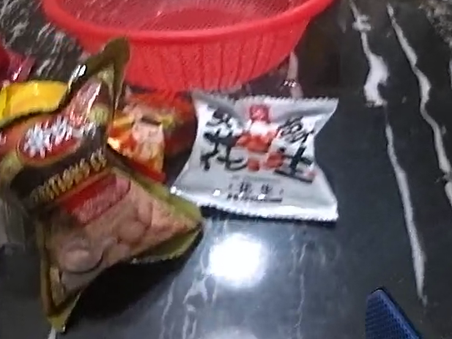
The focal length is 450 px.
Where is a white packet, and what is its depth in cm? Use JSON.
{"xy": [263, 161], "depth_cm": 19.7}
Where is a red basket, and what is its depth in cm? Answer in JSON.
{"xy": [193, 0], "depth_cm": 33.7}
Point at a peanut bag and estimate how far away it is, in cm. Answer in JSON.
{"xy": [91, 183], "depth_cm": 15.3}
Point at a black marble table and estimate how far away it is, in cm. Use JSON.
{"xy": [446, 168], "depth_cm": 20.8}
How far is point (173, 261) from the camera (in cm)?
19.1
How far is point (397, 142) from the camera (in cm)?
22.4
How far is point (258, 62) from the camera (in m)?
0.236
